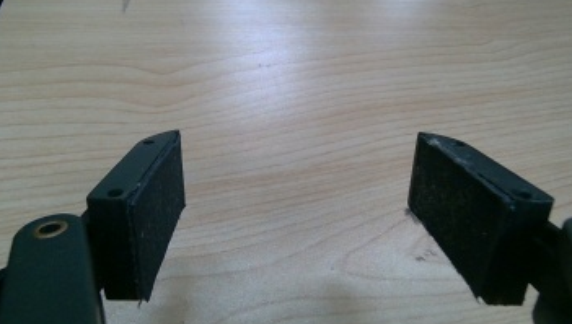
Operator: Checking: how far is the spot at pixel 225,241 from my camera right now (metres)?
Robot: Roughly 0.126m.
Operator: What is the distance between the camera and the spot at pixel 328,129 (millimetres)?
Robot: Depth: 170mm.
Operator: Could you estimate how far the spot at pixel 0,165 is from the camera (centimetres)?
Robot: 13.0cm from the camera.
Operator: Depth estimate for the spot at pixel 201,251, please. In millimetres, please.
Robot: The camera is 122mm from the spot at pixel 201,251.
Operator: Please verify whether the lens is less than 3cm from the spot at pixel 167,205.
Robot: Nope.
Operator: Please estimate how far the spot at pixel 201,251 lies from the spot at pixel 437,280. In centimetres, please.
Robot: Just about 8.4cm.
